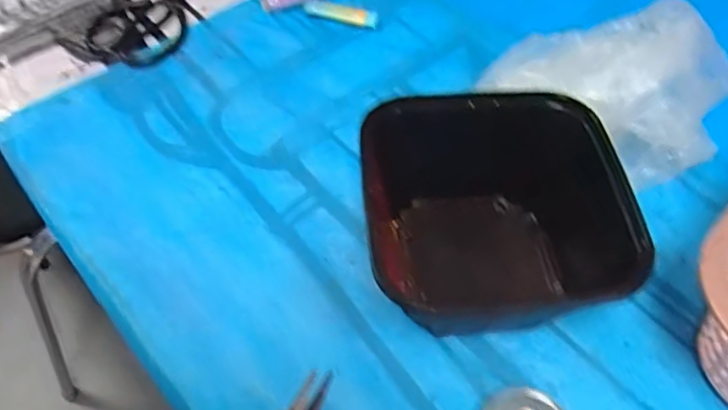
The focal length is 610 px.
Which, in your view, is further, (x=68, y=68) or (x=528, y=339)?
(x=68, y=68)

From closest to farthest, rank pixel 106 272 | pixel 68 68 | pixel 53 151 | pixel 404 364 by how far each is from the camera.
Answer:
1. pixel 404 364
2. pixel 106 272
3. pixel 53 151
4. pixel 68 68

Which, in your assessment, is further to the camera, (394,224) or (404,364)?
(394,224)

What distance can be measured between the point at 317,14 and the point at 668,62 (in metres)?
0.382

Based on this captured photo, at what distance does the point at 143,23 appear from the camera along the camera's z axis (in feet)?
2.308

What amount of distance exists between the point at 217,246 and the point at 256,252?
0.035 metres

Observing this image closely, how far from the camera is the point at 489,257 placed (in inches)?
19.80

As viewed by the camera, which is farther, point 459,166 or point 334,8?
point 334,8

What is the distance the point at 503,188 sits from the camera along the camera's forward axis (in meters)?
0.519

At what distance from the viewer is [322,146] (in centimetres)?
58.9

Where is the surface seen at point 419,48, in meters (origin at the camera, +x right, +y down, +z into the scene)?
(0.058, -0.164, 0.644)

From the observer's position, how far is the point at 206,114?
2.031 feet

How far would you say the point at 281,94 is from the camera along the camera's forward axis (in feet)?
2.060

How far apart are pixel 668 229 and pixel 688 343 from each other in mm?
107

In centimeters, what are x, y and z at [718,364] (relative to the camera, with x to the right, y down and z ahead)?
(24.2, 10.9, 41.8)

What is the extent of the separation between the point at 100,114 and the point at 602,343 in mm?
507

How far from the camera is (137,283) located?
0.500 metres

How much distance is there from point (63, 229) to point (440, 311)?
1.084ft

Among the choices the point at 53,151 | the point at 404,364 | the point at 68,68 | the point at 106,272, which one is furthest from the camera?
the point at 68,68

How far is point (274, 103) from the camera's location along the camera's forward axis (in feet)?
2.036

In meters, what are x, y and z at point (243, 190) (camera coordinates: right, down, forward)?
(-0.108, -0.013, 0.550)

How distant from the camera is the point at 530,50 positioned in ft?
1.818

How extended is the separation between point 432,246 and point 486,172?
0.250 feet
